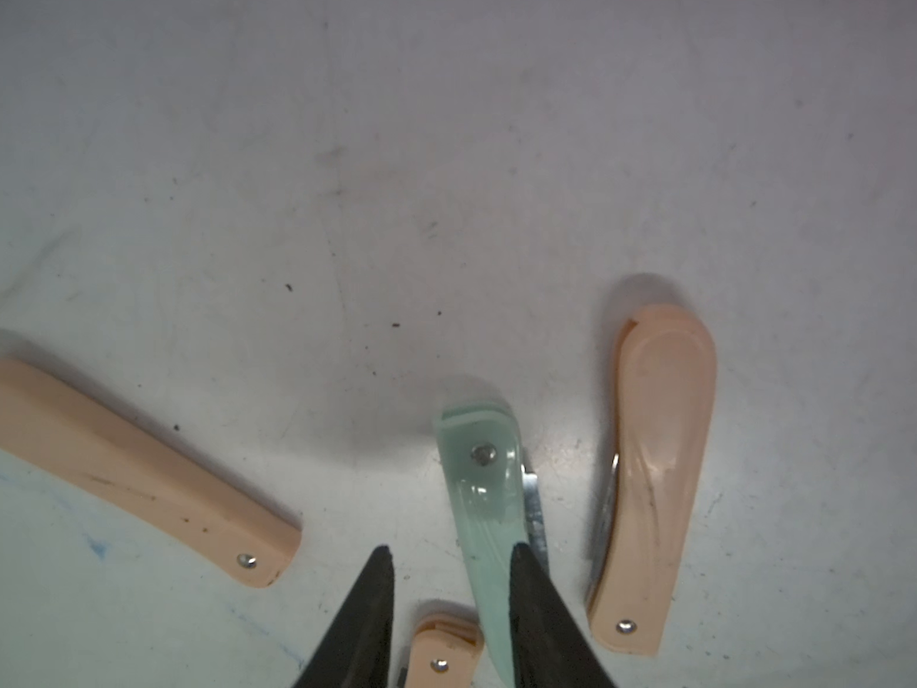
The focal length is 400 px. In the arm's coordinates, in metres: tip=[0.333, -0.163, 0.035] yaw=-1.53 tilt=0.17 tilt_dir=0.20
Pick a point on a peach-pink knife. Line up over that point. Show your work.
Peach-pink knife: pixel (653, 483)
Where the gripper would land: (434, 495)
Gap right in the image: about 0.056 m
Gap up in the image: about 0.013 m
Image right, in the arm's axes = (cos(yaw), sin(yaw)) = (cos(-1.53), sin(-1.53)) = (0.041, -0.999)
Image up, in the arm's axes = (-sin(yaw), cos(yaw)) = (0.999, 0.041)
Move = gap right * image right + gap up * image up = 0.056 * (0.041, -0.999) + 0.013 * (0.999, 0.041) = (0.015, -0.055) m
Goal = tip + move = (0.333, -0.163) + (0.015, -0.055) = (0.348, -0.218) m
Length of the move = sqrt(0.015^2 + (-0.055)^2) = 0.057 m
Already lined up (within 0.02 m)? 0.057 >= 0.02, so no
